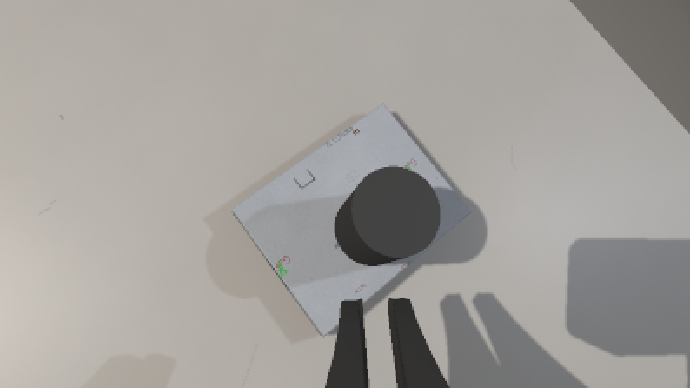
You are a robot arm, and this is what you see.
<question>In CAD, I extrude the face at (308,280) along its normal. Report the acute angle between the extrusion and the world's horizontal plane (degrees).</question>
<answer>90 deg</answer>
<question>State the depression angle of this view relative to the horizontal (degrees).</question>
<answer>74 deg</answer>
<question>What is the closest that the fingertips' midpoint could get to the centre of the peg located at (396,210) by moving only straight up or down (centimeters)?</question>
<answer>2.9 centimeters</answer>
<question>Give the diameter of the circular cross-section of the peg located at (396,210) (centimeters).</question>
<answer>2.8 centimeters</answer>
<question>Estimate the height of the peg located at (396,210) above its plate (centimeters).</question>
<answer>3.7 centimeters</answer>
